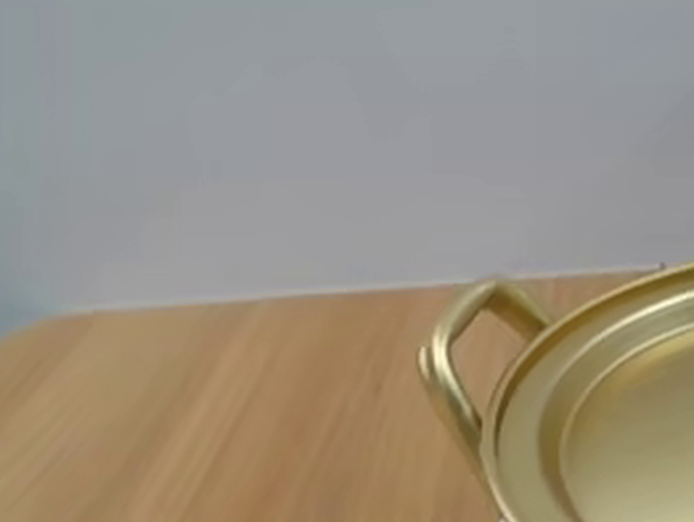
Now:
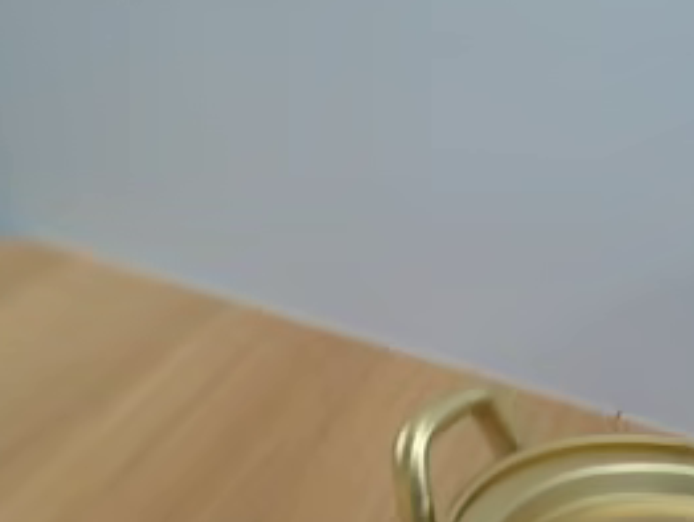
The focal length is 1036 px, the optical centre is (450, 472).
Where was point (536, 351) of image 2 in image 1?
[557, 234]
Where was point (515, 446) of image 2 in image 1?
[542, 325]
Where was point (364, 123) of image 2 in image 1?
[308, 79]
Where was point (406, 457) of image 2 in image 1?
[432, 371]
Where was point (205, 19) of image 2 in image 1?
[125, 43]
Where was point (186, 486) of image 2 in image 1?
[264, 483]
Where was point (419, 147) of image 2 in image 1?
[369, 80]
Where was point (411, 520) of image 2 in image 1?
[458, 430]
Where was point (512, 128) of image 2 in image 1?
[449, 24]
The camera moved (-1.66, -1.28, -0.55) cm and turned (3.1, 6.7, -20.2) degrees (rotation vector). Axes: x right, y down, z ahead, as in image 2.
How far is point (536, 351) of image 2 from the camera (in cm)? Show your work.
Same point in image 1: (557, 234)
Lens distortion: small
Corrected for the turn = (557, 234) rotated by (-3.1, -6.7, 20.2) degrees = (502, 323)
Shift in x = 502 - 536 = -34 px
Pixels from centre = 502 - 450 = 52 px
Depth = (focal length * move right - pixels from centre * move ahead) / shift = (1036 * (-1.66) - 52 * (-0.55)) / (-34) = (-1719.76 - (-28.6)) / (-34) = -1691.16 / (-34) = 49.7 cm
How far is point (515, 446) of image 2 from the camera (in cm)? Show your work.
Same point in image 1: (542, 325)
Lens distortion: small
Corrected for the turn = (542, 325) rotated by (-3.1, -6.7, 20.2) degrees = (458, 401)
Shift in x = 458 - 515 = -57 px
Pixels from centre = 458 - 450 = 8 px
Depth = (focal length * move right - pixels from centre * move ahead) / shift = (1036 * (-1.66) - 8 * (-0.55)) / (-57) = (-1719.76 - (-4.4)) / (-57) = -1715.36 / (-57) = 30.1 cm
